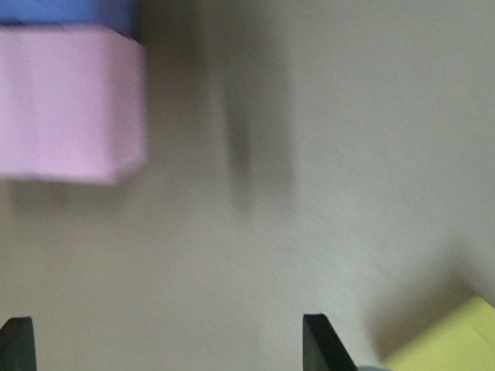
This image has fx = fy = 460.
**Suppose the yellow block at pixel (473, 352) was accidentally set down in the pink block at pixel (51, 97)'s spot. To return it, should it go right or left in this view?**
right

**Compared with the spot now at the image centre, does the pink block at pixel (51, 97) slip out of the picture earlier or later when the camera turns right?**
earlier

**If the goal is to get the yellow block at pixel (473, 352) nearer the photo's vertical midline, should I tap its right or left side?**
right

